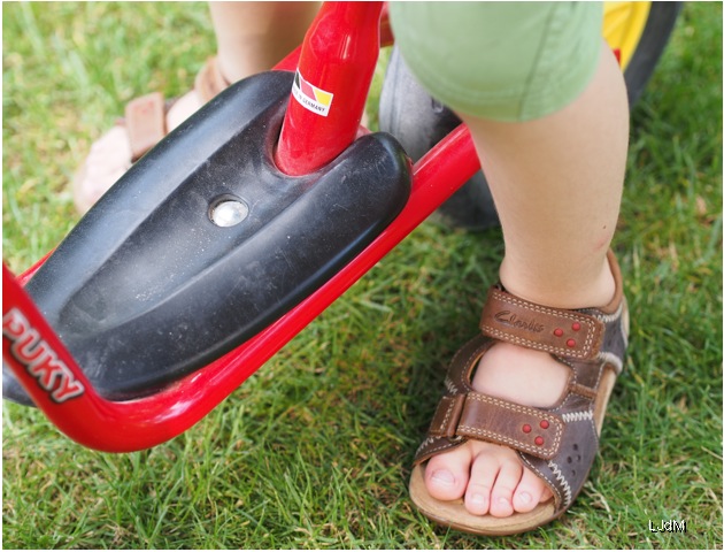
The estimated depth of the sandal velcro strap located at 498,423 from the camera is 61.8 cm.
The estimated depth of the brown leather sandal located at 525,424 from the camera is 61.6 cm.
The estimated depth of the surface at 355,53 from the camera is 55.8 cm.
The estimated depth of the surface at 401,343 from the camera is 69.4 cm.
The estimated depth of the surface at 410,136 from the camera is 68.6 cm.
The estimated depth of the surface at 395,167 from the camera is 56.8 cm.
